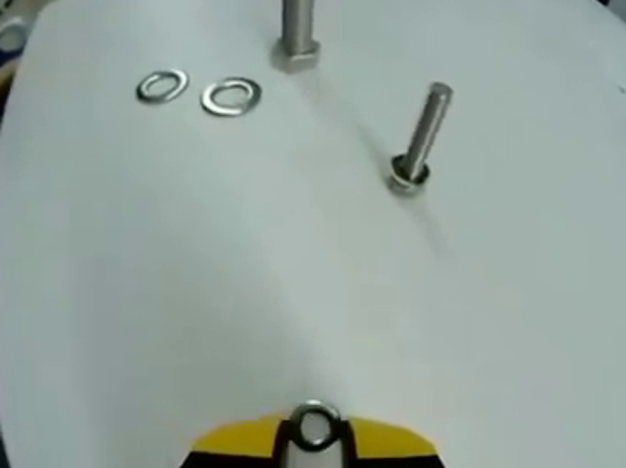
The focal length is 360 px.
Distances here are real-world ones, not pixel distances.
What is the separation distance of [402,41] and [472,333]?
22.6 cm

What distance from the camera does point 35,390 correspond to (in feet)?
0.37

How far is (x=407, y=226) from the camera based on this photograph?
16.5cm

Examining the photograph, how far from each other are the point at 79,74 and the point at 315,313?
263mm

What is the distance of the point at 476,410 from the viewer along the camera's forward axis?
123 millimetres

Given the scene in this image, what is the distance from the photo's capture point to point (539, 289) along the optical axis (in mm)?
152

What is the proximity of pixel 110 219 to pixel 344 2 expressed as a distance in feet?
0.91

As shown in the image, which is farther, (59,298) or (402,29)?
(402,29)

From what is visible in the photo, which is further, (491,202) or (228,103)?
(228,103)

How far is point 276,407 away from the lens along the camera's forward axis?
12.2cm

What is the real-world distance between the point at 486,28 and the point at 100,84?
353 mm

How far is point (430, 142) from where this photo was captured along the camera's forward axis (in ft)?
0.48

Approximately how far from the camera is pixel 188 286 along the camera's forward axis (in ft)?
0.47

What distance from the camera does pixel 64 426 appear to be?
4.27 inches

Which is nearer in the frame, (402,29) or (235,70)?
(235,70)

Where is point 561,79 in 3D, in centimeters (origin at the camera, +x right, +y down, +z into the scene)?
(23.7, -15.2, 26.4)

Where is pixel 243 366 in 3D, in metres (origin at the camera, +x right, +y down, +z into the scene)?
(-0.026, 0.050, 0.129)
